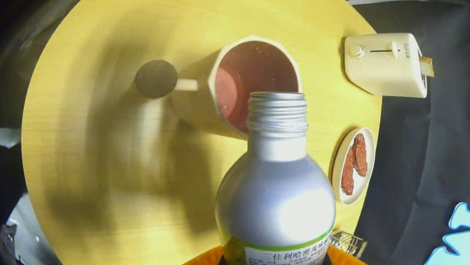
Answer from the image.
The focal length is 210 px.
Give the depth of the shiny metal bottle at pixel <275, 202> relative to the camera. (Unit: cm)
The shiny metal bottle at pixel <275, 202> sits about 7.6cm away.

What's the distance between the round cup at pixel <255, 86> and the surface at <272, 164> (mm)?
The distance is about 131mm.

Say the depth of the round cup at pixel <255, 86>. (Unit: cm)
Roughly 19.7cm from the viewpoint.

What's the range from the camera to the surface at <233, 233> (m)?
Around 0.083m.

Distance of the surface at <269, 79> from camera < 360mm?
yes

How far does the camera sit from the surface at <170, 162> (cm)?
21.4cm or so.

